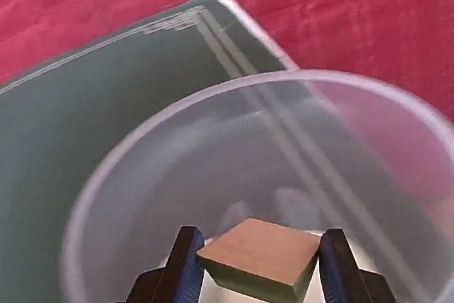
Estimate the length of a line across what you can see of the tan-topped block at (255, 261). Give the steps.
True size ≈ 2.4 cm
Endpoints: (246, 296), (267, 221)
Apparent size = √((267 - 246)² + (296 - 221)²) = 78 px
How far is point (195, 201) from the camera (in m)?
0.251
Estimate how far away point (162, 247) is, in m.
0.227
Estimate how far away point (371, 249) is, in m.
0.198
